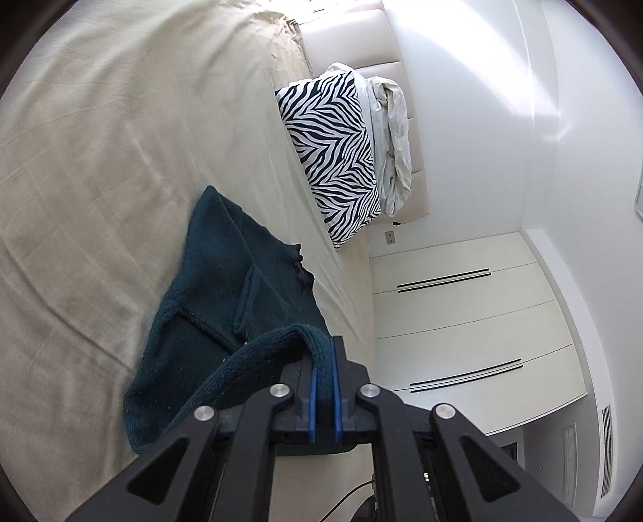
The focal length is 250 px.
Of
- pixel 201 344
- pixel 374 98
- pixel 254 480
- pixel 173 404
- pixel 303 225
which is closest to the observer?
pixel 254 480

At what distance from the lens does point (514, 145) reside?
1.54 metres

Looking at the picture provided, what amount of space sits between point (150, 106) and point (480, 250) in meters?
2.96

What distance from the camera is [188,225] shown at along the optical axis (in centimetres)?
22.4

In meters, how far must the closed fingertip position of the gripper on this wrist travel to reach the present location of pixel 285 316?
0.25

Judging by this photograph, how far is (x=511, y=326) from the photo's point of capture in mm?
1741

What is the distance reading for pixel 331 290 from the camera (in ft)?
2.38

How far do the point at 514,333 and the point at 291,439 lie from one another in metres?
2.42

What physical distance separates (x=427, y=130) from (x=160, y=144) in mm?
2063

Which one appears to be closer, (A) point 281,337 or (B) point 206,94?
(A) point 281,337

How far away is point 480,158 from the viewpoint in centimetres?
172.7

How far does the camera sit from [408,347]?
2.04 metres

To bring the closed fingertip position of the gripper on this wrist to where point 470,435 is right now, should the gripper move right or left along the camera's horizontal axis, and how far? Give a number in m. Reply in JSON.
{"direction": "right", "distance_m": 0.045}

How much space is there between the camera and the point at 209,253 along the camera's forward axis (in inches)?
9.41

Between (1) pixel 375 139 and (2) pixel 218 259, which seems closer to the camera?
(2) pixel 218 259

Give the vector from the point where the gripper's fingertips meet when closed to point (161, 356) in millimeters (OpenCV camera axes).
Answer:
(-128, 29, 31)

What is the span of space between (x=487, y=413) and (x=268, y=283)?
2.03 metres

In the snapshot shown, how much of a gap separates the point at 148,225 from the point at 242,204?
173 mm

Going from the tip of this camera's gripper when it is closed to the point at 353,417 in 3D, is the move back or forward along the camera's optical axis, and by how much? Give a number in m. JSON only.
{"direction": "back", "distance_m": 0.060}

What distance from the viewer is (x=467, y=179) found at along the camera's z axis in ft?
6.28

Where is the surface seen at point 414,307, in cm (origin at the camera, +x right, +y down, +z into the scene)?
(90.5, 28.8, 227.6)

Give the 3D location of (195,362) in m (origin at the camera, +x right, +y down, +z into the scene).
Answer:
(-0.116, 0.079, 0.199)

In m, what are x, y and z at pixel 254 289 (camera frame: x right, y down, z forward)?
(-0.083, 0.015, 0.302)

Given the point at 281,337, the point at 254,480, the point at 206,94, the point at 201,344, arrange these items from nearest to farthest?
the point at 254,480 < the point at 281,337 < the point at 201,344 < the point at 206,94

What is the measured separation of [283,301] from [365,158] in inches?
25.67

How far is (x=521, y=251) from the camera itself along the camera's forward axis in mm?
2130

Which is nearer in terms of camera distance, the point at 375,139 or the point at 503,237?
the point at 375,139
